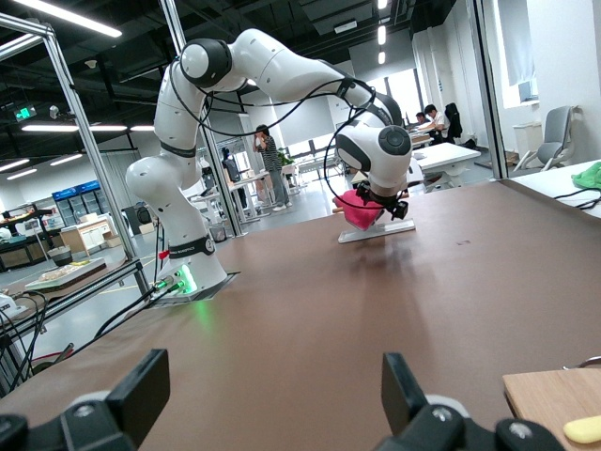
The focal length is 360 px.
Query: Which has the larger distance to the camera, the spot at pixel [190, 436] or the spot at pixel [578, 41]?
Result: spot at pixel [578, 41]
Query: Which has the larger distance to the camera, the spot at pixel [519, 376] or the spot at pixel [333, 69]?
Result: spot at pixel [333, 69]
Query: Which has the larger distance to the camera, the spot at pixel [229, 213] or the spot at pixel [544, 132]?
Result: spot at pixel [544, 132]
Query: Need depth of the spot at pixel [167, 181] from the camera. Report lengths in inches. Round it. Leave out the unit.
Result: 37
